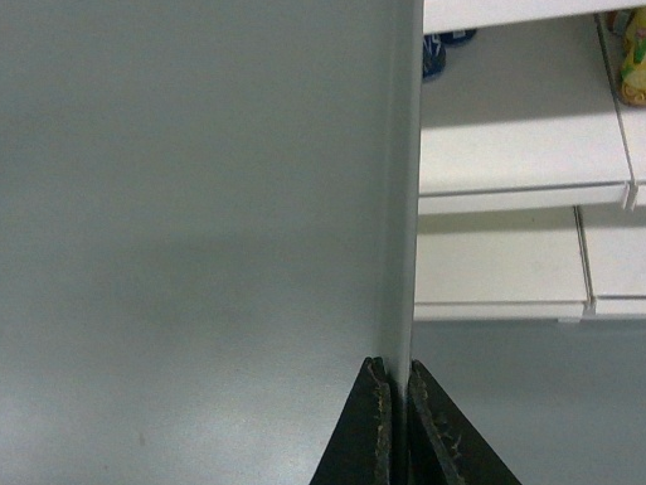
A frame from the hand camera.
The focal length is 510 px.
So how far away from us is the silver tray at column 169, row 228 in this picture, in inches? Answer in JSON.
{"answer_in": 5.1}
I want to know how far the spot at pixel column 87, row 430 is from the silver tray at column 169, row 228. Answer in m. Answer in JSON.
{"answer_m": 0.050}
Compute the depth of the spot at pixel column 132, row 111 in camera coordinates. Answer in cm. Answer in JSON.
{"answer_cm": 14.7}
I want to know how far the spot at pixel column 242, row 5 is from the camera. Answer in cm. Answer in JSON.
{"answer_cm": 15.4}
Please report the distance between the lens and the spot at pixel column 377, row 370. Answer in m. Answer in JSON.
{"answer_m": 0.090}
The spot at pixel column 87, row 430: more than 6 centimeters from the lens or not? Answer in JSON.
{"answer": true}
